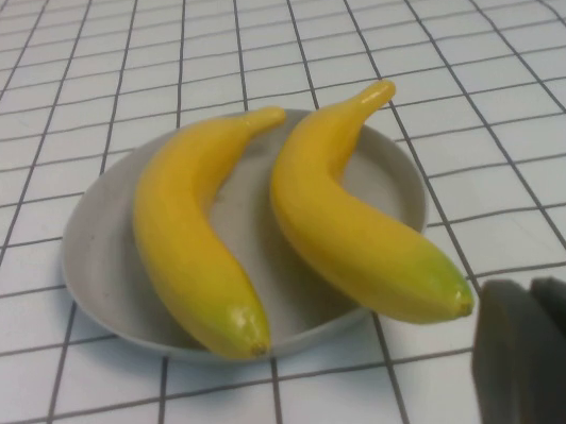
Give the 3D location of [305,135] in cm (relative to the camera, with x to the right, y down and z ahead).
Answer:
(1.2, -4.1, 34.3)

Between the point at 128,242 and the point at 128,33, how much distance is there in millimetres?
277

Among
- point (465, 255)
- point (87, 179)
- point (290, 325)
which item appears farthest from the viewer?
point (87, 179)

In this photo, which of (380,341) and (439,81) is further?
(439,81)

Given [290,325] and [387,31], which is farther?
[387,31]

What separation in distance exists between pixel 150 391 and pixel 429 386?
0.393 feet

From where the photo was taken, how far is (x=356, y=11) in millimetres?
541

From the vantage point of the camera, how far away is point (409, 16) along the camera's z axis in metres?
0.521

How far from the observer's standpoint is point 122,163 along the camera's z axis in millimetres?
397

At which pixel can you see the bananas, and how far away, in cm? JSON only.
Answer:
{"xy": [194, 235], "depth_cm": 27.8}

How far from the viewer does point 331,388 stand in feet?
0.900

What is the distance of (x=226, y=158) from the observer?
1.162 feet

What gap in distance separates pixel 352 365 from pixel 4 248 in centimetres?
21.5

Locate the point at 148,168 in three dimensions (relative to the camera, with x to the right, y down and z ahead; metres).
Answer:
(-0.070, -0.023, 0.338)

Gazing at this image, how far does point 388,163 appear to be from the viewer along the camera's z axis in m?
0.362

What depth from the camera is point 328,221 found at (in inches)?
10.87

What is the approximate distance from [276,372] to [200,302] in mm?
56

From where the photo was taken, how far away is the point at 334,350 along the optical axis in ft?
0.946
